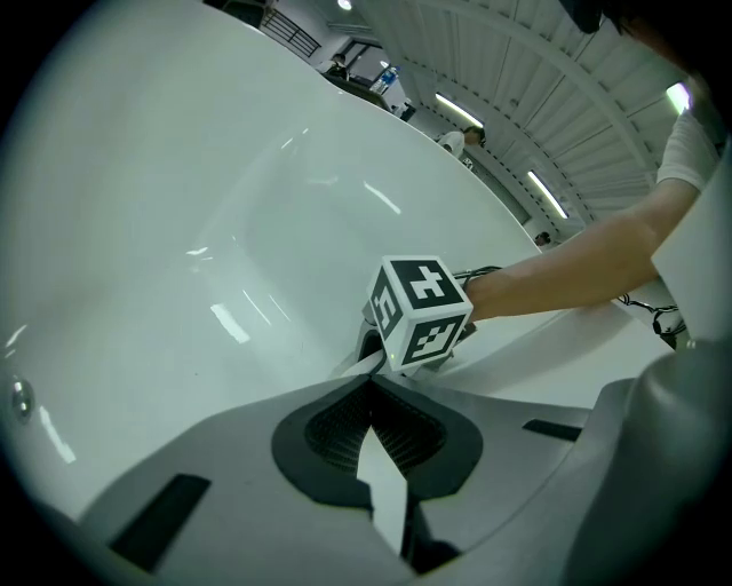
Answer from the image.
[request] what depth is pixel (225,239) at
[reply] 31.7 cm
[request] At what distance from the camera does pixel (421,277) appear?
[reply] 14.3 cm
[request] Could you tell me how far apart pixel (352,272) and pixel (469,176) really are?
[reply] 29.9 cm
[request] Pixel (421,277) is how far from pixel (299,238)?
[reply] 29.6 cm
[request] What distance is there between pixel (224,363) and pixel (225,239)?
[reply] 26.4 cm
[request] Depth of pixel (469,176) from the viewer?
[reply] 26.6 cm
